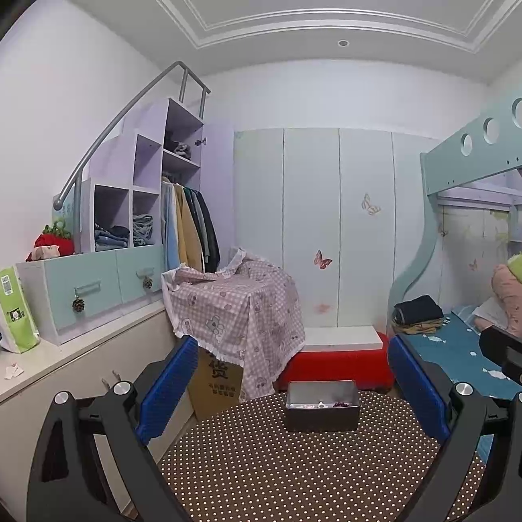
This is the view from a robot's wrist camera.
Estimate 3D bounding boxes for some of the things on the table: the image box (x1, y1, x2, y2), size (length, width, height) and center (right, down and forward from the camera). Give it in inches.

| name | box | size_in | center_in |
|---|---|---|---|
| dark metal box | [285, 381, 360, 432] | [5.9, 3.8, 2.7] | [4.5, 11.8, 17.1] |

